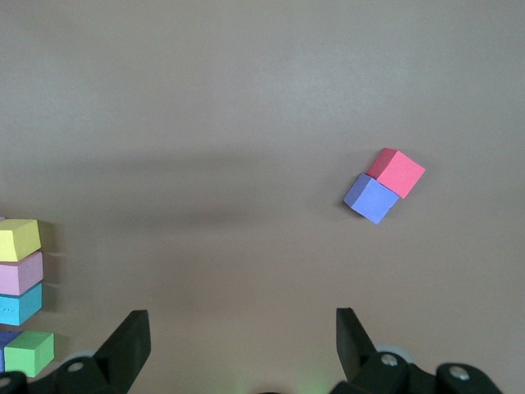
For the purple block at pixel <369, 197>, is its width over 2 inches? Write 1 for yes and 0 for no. 1
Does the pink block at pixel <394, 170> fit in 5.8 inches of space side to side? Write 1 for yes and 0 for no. 1
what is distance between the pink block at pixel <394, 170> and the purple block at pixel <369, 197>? Approximately 2.4 inches.
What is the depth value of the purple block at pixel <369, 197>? Approximately 21.0 inches.
